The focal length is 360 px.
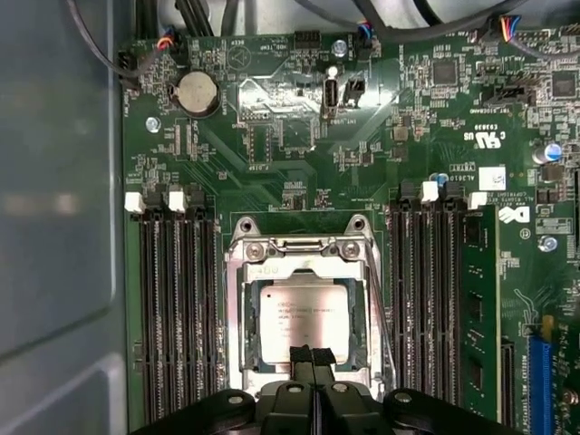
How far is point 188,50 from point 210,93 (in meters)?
0.027

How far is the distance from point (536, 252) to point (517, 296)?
24 mm

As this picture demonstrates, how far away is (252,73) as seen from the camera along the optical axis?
7.05 inches

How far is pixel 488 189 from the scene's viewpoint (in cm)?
17.6

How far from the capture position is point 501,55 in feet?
0.575

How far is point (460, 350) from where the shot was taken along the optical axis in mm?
173

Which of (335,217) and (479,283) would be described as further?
(335,217)

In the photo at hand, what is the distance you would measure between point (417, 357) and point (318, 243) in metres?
0.075

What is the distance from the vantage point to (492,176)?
0.576ft

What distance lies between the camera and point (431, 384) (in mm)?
175

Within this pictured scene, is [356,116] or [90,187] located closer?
[90,187]

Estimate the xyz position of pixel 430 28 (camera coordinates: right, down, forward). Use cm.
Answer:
(6.7, -9.2, 16.9)

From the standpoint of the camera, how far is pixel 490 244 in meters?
0.146

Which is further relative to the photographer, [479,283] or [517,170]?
[517,170]

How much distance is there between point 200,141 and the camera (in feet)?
0.590

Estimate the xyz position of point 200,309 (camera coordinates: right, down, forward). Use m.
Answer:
(-0.045, 0.043, 0.178)

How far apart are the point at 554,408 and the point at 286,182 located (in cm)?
16.2

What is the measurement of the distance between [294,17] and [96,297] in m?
0.173

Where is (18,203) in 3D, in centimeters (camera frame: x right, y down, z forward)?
(-8.9, -0.6, 11.7)

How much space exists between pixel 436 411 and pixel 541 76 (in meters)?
0.168

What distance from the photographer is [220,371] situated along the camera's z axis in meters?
0.179
